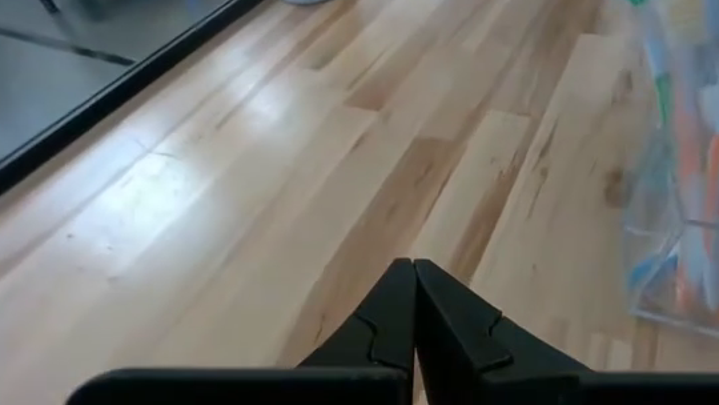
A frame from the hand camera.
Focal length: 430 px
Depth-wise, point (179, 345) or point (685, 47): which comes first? point (685, 47)
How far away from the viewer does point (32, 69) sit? 2.574 m
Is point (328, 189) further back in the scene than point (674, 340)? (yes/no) yes
